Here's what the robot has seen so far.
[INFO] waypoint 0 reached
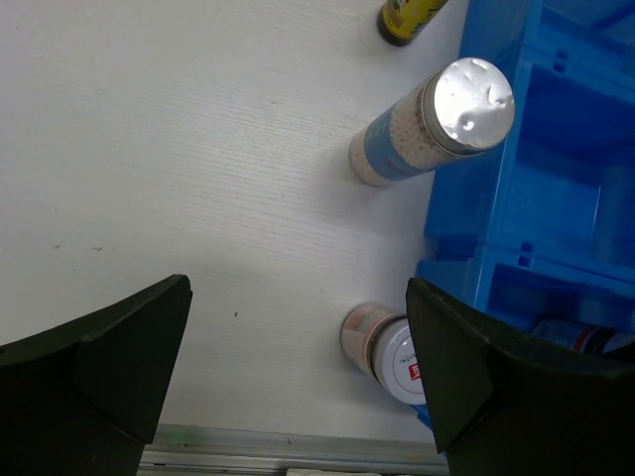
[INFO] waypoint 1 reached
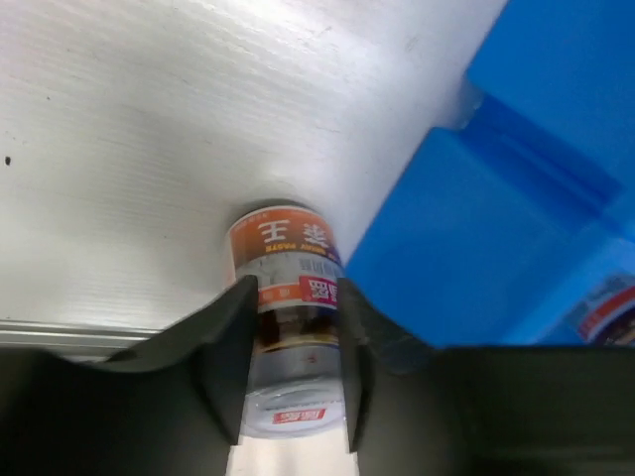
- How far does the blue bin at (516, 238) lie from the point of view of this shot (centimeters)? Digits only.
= 14.4
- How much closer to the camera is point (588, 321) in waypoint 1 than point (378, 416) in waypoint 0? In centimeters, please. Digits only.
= 11.7
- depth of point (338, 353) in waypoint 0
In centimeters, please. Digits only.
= 36.5
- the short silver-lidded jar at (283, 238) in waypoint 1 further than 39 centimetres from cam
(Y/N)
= N.
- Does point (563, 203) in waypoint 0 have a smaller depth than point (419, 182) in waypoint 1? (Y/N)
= N.
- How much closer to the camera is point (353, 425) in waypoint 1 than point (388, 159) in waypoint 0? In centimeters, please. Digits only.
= 20.6
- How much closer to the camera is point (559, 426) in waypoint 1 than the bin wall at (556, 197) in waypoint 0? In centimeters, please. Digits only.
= 39.4
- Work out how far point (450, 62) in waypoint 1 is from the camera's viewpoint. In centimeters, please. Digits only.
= 18.0
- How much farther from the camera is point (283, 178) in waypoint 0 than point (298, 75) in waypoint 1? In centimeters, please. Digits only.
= 18.8
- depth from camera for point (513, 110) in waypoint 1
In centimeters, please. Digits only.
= 15.9
